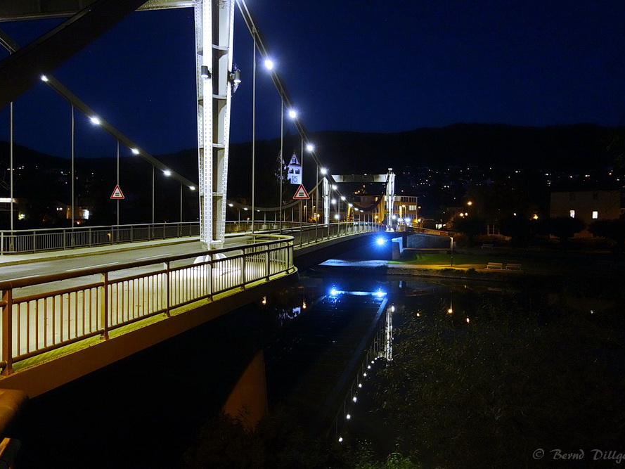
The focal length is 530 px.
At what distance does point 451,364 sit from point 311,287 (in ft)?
110

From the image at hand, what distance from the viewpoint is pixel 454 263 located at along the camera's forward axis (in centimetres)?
5760

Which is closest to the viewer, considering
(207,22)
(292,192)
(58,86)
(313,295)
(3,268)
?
(207,22)

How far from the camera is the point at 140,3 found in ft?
27.7

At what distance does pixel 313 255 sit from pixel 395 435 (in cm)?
769

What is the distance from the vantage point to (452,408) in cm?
1180

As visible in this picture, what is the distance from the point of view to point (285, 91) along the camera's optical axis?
22.4 meters

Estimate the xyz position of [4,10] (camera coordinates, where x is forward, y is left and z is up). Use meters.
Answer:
(7.73, 4.53, 3.29)

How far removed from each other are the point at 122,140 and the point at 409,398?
54.1 feet

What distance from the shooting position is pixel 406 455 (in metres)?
13.5

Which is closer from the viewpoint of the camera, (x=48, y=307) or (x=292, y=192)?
(x=48, y=307)

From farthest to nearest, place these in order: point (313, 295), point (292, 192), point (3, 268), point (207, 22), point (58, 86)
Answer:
point (292, 192) → point (313, 295) → point (58, 86) → point (3, 268) → point (207, 22)

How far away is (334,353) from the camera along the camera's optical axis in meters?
24.0

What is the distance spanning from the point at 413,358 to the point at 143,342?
8860mm

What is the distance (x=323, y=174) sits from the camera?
3756cm

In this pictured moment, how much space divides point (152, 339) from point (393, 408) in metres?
8.65

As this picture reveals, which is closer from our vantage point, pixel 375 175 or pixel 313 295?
pixel 313 295

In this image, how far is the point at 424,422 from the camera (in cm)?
1236

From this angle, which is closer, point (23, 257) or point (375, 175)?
point (23, 257)

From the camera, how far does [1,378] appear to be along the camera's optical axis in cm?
451

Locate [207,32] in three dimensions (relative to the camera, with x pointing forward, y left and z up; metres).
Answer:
(11.38, 2.25, 4.33)

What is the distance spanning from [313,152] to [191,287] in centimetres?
2456

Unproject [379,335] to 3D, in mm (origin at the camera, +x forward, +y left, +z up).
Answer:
(27771, -3505, -5226)
